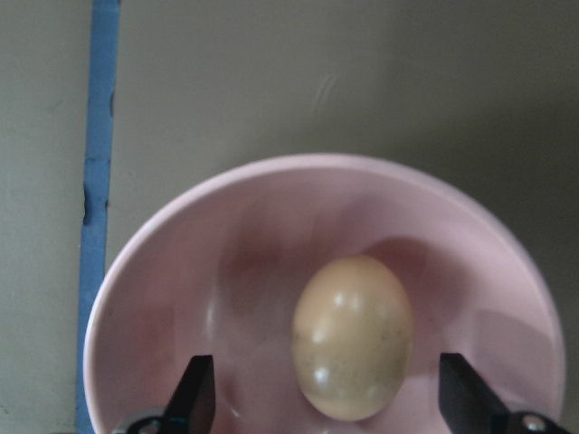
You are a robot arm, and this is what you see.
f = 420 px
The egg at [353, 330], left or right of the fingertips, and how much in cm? 0.7 centimeters to the right
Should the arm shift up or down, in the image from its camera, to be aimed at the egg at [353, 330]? up
